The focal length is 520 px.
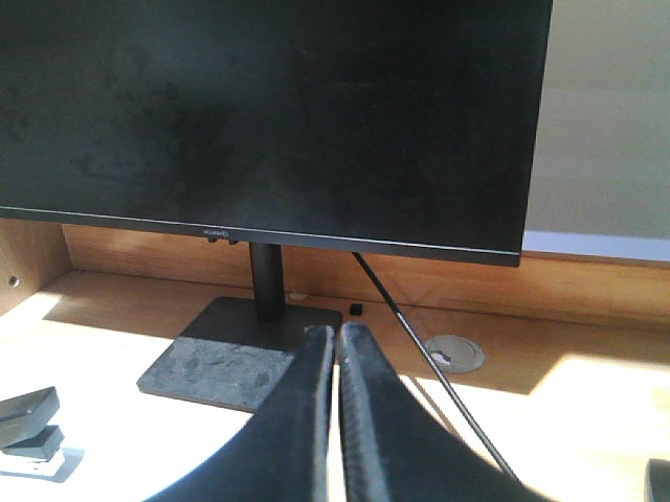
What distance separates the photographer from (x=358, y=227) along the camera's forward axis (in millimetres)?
448

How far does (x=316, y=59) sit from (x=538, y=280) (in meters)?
0.378

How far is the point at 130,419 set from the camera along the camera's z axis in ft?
1.599

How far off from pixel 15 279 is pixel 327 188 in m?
0.488

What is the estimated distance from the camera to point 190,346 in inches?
23.04

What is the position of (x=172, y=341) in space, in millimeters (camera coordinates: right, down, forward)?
(-190, 124, 605)

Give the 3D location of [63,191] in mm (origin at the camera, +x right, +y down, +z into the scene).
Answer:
(-275, -44, 526)

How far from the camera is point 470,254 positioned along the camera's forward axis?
0.427 m

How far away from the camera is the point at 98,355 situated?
0.587 meters

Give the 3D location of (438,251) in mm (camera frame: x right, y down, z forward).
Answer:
(86, 13, 433)

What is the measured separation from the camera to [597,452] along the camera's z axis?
0.437 m

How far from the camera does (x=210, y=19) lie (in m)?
0.415

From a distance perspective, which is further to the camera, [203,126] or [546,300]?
[546,300]

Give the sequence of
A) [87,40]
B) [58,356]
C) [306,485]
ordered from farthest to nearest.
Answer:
[58,356]
[87,40]
[306,485]

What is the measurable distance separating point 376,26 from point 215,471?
0.377 meters

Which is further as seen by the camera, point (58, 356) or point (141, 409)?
point (58, 356)

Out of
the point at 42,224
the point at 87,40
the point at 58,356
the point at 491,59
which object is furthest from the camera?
the point at 42,224

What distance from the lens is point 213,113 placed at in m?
0.447

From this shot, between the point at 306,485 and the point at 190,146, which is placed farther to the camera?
the point at 190,146

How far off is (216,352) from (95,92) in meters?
0.291

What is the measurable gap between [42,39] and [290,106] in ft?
0.792

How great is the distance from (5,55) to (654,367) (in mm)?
710

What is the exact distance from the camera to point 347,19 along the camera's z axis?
0.393 m
